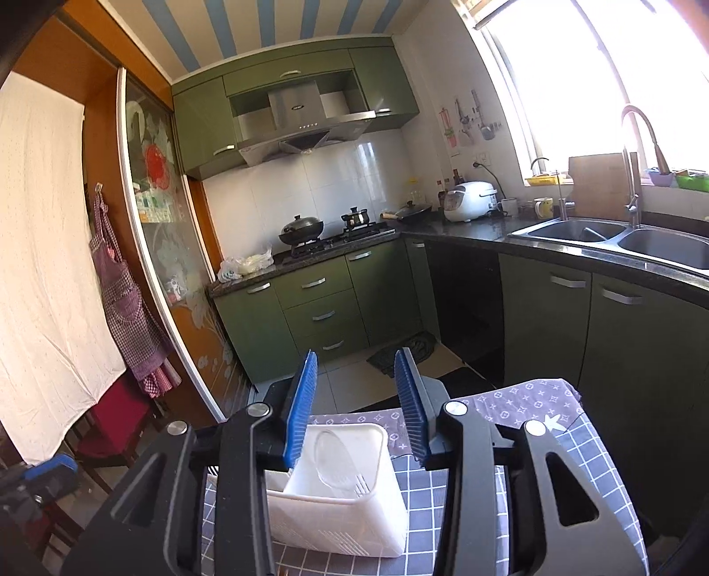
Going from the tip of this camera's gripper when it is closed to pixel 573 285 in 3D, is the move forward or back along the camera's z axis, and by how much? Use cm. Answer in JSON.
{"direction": "forward", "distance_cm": 42.0}

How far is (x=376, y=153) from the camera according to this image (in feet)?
6.831

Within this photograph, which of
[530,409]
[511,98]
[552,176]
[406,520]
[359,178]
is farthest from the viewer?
[359,178]

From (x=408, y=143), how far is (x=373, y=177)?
0.443 metres

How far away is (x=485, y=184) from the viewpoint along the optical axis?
53.29 inches

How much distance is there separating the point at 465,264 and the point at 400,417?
90.3 centimetres

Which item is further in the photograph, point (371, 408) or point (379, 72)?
point (379, 72)

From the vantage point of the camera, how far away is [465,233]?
3.605ft

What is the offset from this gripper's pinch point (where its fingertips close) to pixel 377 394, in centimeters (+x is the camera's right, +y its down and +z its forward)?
(14.7, 55.4, 138.1)

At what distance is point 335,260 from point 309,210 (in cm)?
65.2

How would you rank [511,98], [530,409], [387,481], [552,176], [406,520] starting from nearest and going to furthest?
[387,481], [406,520], [530,409], [552,176], [511,98]

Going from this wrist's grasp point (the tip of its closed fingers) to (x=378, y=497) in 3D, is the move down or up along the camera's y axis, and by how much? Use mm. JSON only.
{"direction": "down", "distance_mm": 78}

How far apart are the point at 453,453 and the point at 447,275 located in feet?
4.372

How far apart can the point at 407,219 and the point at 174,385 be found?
5.856ft

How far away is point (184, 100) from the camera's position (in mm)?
1303

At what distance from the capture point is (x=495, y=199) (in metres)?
1.359

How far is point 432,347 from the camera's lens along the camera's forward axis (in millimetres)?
1765

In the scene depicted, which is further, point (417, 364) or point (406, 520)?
point (417, 364)

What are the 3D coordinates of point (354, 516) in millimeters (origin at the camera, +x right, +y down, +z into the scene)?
(1, 131, 120)

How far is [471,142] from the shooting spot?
4.706 feet

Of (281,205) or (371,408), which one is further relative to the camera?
(281,205)

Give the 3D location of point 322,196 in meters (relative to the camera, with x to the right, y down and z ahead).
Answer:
(-0.237, -0.762, 2.069)

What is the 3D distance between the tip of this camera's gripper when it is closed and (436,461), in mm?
70

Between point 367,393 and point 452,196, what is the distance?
4.091ft

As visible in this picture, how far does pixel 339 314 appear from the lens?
5.777 feet

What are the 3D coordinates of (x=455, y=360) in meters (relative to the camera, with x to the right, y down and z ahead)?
(0.626, 0.415, 1.543)

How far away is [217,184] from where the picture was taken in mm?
1870
